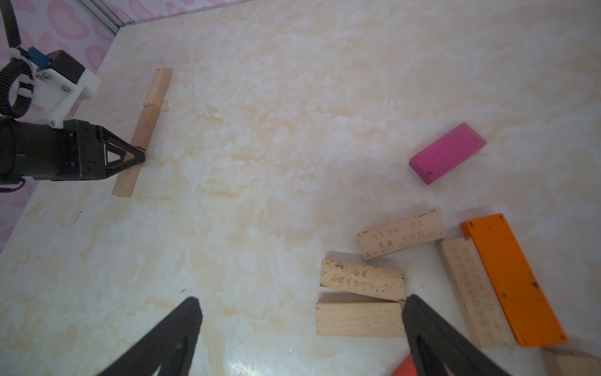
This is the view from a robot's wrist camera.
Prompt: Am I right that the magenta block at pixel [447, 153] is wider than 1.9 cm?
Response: yes

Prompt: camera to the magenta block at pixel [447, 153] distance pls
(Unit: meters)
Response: 0.20 m

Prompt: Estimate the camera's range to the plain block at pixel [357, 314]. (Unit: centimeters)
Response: 19 cm

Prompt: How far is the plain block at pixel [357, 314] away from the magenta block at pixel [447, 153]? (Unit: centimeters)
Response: 17 cm

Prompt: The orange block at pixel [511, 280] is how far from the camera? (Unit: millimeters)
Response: 164 mm

